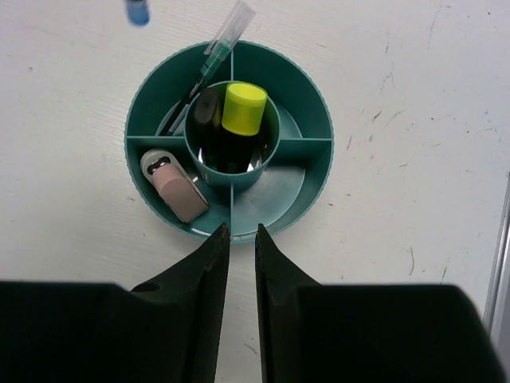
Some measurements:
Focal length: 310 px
the yellow cap distance from fingertips (inches) = 3
depth at the round teal tub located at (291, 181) (inches) = 12
lateral correction for the round teal tub = right
